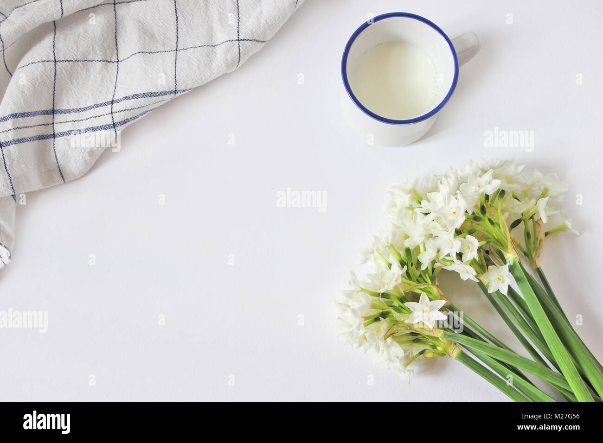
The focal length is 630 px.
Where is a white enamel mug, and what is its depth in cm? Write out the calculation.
Position in the image: (427, 44)
Opposite edges: (361, 135), (436, 26)
Apparent size = sqrt((436 - 361)**2 + (135 - 26)**2) = 132 px
Real size ~ 10.1 cm
Depth = focal length * real size / apparent size = 630 * 10.1 / 132 = 48.2 cm
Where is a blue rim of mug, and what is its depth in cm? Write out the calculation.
Position in the image: (373, 113)
Opposite edges: (343, 49), (453, 89)
Apparent size = sqrt((453 - 343)**2 + (89 - 49)**2) = 117 px
Real size ~ 8.7 cm
Depth = focal length * real size / apparent size = 630 * 8.7 / 117 = 46.8 cm
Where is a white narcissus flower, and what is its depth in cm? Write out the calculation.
Position in the image: (426, 311)
Opposite edges: (407, 306), (445, 315)
Apparent size = sqrt((445 - 407)**2 + (315 - 306)**2) = 39 px
Real size ~ 2.6 cm
Depth = focal length * real size / apparent size = 630 * 2.6 / 39 = 42.0 cm
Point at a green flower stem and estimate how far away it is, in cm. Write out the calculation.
Position in the image: (550, 334)
Opposite edges: (509, 258), (586, 401)
Apparent size = sqrt((586 - 509)**2 + (401 - 258)**2) = 162 px
Real size ~ 10.9 cm
Depth = focal length * real size / apparent size = 630 * 10.9 / 162 = 42.4 cm
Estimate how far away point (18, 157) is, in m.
0.498
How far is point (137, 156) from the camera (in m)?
0.522
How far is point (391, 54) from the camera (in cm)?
49.3
